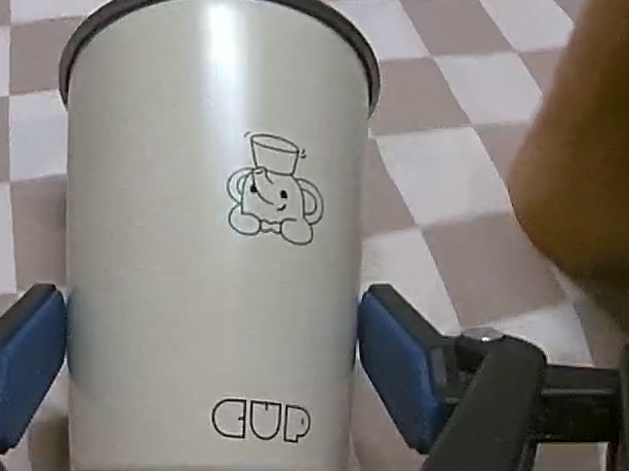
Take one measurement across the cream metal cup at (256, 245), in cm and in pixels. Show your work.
True span ≈ 5.7 cm
Opposite edges: (66, 245), (360, 245)
Span in pixels = 360 − 66 = 294 px
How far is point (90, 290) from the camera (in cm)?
13.8
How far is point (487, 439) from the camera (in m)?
0.074
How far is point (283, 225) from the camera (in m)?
0.135
